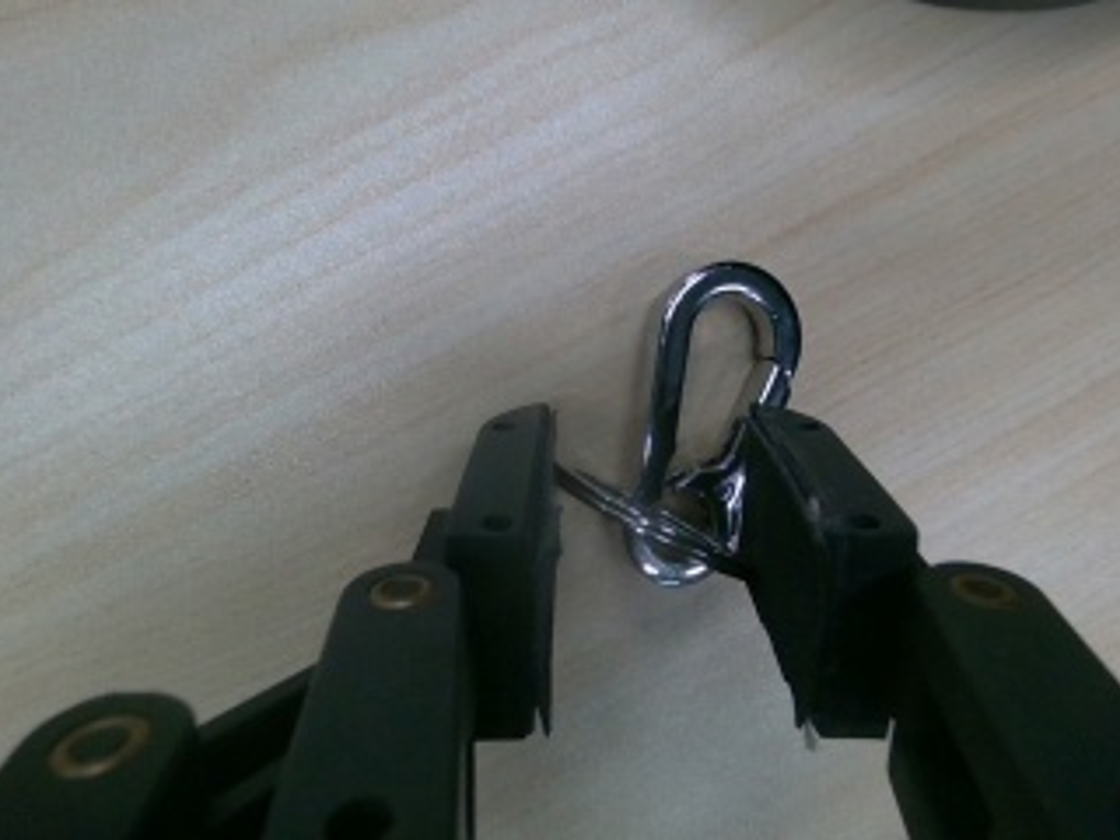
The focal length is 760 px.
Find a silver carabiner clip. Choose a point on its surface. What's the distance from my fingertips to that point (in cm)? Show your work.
Where the fingertips would meet: at (642, 470), depth ≈ 11.4 cm
Silver carabiner clip: at (677, 547), depth ≈ 11.0 cm
Ahead = object depth - fingertip depth = 11.0 - 11.4 = -0.4 cm
Right of the fingertips ≈ 0.5 cm
Down from the fingertips ≈ 1.1 cm
Distance = √(ahead² + right² + down²) = √((-0.4)² + 0.5² + 1.1²) = 1.3 cm
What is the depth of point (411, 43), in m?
0.10
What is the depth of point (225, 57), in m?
0.10
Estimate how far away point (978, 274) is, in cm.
12.3
